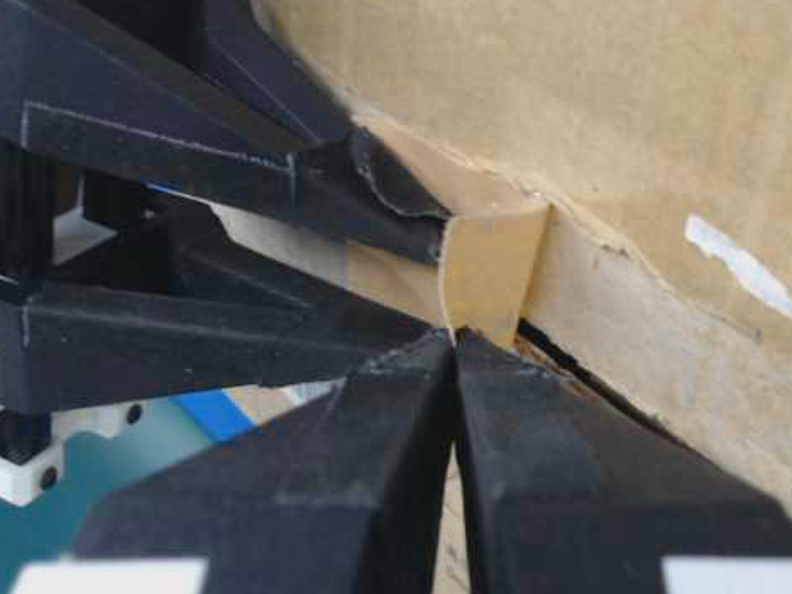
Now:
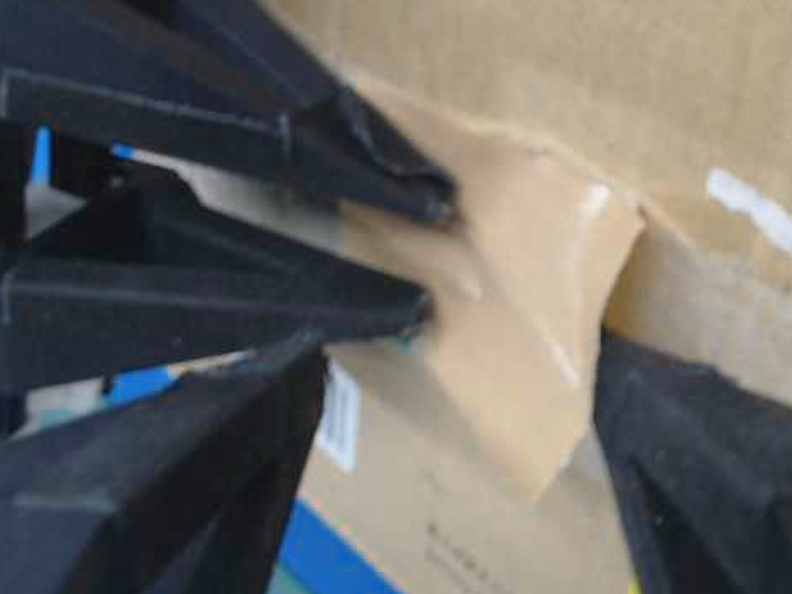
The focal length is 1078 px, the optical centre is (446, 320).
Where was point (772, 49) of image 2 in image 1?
[746, 99]
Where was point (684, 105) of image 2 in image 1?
[665, 151]
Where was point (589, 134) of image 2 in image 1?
[577, 176]
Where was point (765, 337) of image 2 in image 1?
[739, 385]
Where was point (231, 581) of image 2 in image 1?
on the gripper
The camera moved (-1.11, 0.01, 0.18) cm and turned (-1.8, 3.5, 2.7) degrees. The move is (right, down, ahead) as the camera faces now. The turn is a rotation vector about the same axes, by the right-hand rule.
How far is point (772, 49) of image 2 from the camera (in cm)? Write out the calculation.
Same point in image 1: (746, 99)
Lens distortion: small
Corrected for the turn = (746, 99) rotated by (1.8, -3.5, -2.7) degrees = (667, 55)
Parallax in x = 667 - 772 = -105 px
Pixels from centre = 667 - 446 = 221 px
Depth = (focal length * move right - pixels from centre * move ahead) / parallax = (1078 * (-1.11) - 221 * 0.18) / (-105) = (-1196.58 - 39.78) / (-105) = -1236.36 / (-105) = 11.8 cm
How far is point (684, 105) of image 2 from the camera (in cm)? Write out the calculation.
Same point in image 1: (665, 151)
Lens distortion: small
Corrected for the turn = (665, 151) rotated by (1.8, -3.5, -2.7) degrees = (589, 109)
Parallax in x = 589 - 684 = -95 px
Pixels from centre = 589 - 446 = 143 px
Depth = (focal length * move right - pixels from centre * move ahead) / parallax = (1078 * (-1.11) - 143 * 0.18) / (-95) = (-1196.58 - 25.74) / (-95) = -1222.32 / (-95) = 12.9 cm
